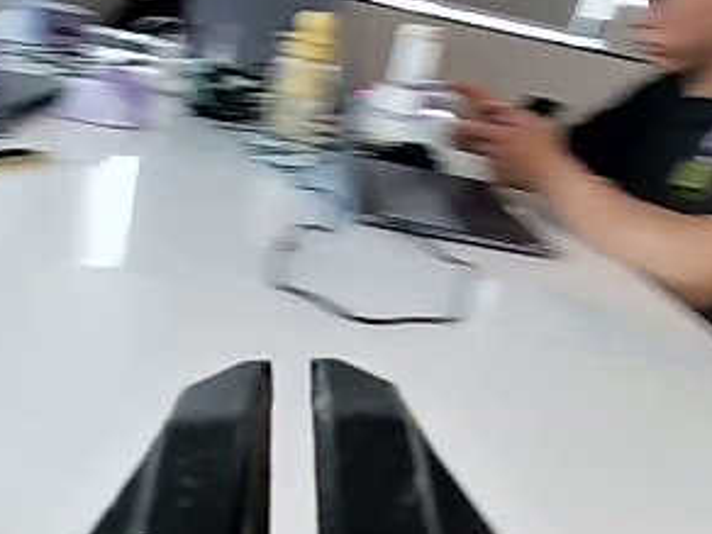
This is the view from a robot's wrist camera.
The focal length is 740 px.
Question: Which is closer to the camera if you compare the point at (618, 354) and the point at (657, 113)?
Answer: The point at (618, 354).

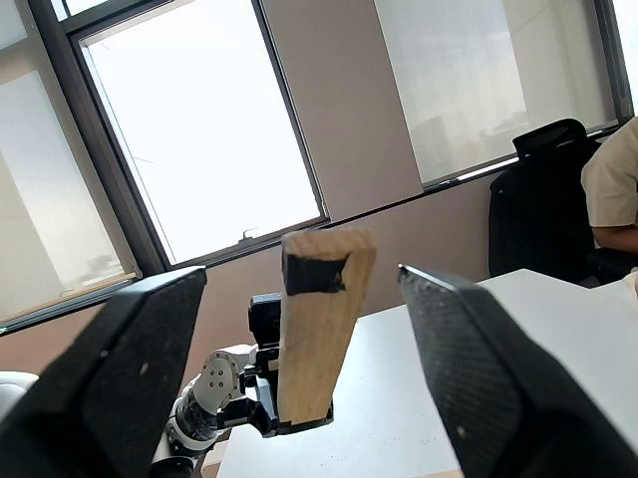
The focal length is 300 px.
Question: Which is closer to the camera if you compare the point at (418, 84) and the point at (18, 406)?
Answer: The point at (18, 406).

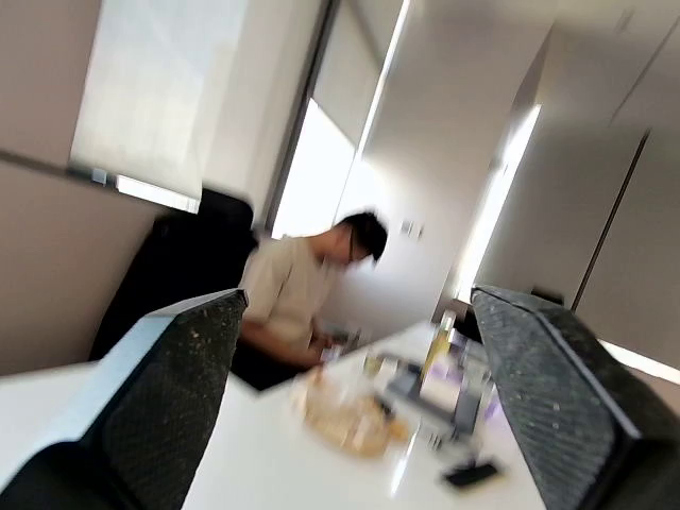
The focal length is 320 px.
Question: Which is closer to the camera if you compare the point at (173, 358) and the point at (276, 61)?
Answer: The point at (173, 358).

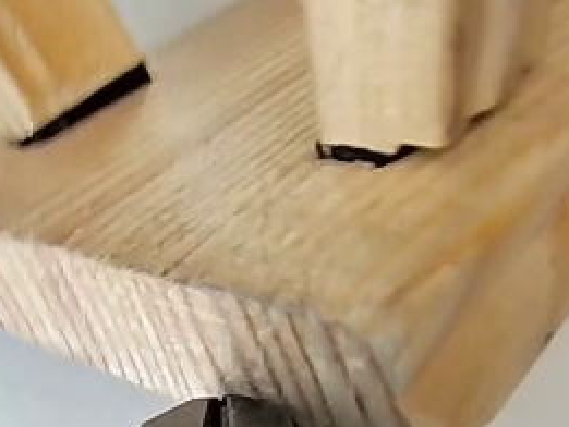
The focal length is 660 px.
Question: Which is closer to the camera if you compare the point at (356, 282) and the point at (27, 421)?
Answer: The point at (356, 282).

